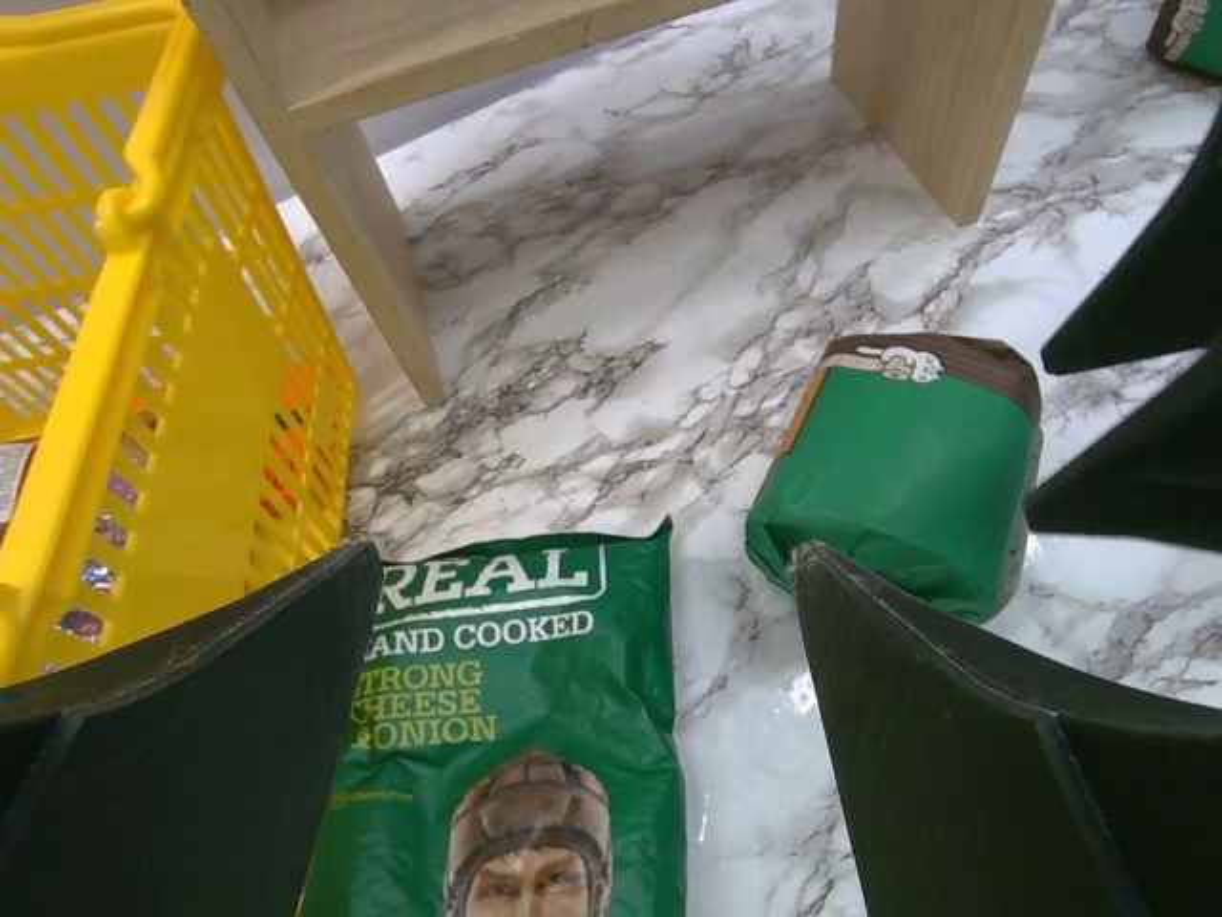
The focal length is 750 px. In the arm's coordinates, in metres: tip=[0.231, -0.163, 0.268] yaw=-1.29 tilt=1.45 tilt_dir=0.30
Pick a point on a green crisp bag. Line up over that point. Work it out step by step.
Green crisp bag: pixel (510, 782)
Where the gripper would land: (664, 771)
Offset right in the image ≈ -0.068 m
Offset up in the image ≈ -0.003 m
Image right, in the arm's axes = (cos(yaw), sin(yaw)) = (cos(-1.29), sin(-1.29)) = (0.277, -0.961)
Image up, in the arm's axes = (-sin(yaw), cos(yaw)) = (0.961, 0.277)
Move = offset right · image right + offset up · image up = -0.068 · (0.277, -0.961) + (-0.003) · (0.961, 0.277) = (-0.022, 0.065) m
New position = tip + move = (0.231, -0.163) + (-0.022, 0.065) = (0.209, -0.098) m
Distance to move = √((-0.022)² + 0.065²) = 0.069 m
Lined up already (within 0.02 m)? 0.069 ≥ 0.02, so no
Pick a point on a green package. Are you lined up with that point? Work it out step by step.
Green package: pixel (905, 463)
Where the gripper would land: (664, 771)
Offset right in the image ≈ 0.111 m
Offset up in the image ≈ 0.108 m
Image right, in the arm's axes = (cos(yaw), sin(yaw)) = (cos(-1.29), sin(-1.29)) = (0.277, -0.961)
Image up, in the arm's axes = (-sin(yaw), cos(yaw)) = (0.961, 0.277)
Move = offset right · image right + offset up · image up = 0.111 · (0.277, -0.961) + 0.108 · (0.961, 0.277) = (0.135, -0.077) m
New position = tip + move = (0.231, -0.163) + (0.135, -0.077) = (0.366, -0.240) m
Distance to move = √(0.135² + (-0.077)²) = 0.155 m
Lined up (within 0.02 m)? 0.155 ≥ 0.02, so no
